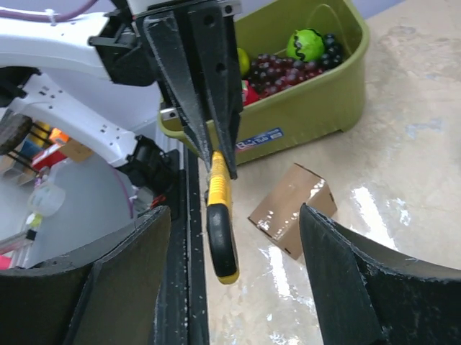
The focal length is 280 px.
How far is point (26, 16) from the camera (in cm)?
32.9
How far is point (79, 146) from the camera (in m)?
0.857
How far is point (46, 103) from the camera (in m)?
0.444
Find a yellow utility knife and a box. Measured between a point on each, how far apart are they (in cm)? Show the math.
Yellow utility knife: at (223, 249), depth ≈ 11.0 cm
Box: at (276, 215), depth ≈ 39.8 cm
Difference across the image ≈ 6.7 cm
Depth difference = 39.8 − 11.0 = 28.8 cm
Straight-line distance = √(difference across the image² + depth difference²) = √(6.7² + 28.8²) = 29.6 cm
